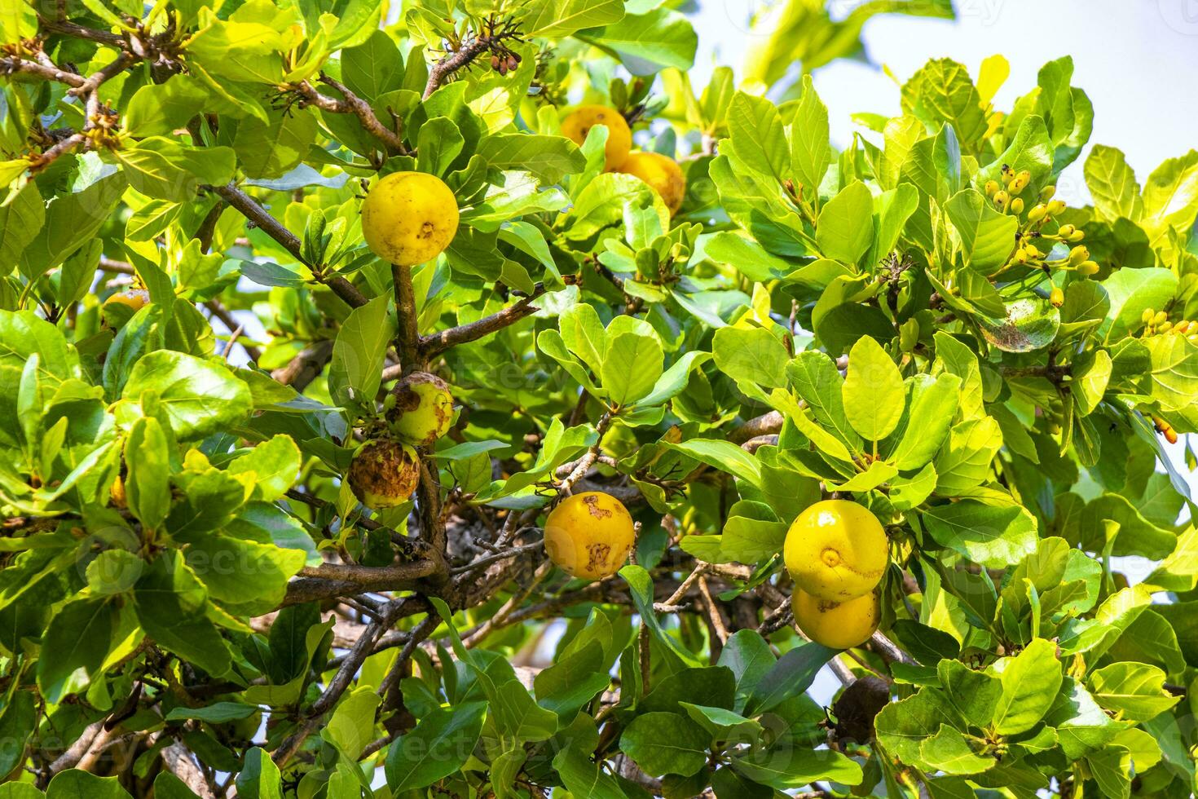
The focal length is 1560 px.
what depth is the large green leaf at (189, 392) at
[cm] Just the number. 90.3
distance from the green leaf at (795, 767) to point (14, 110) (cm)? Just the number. 65.0
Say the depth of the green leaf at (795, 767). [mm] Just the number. 1057
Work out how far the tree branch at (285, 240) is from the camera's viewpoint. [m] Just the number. 1.099
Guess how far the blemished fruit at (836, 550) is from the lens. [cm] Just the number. 98.7
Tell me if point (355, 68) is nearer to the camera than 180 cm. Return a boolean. True
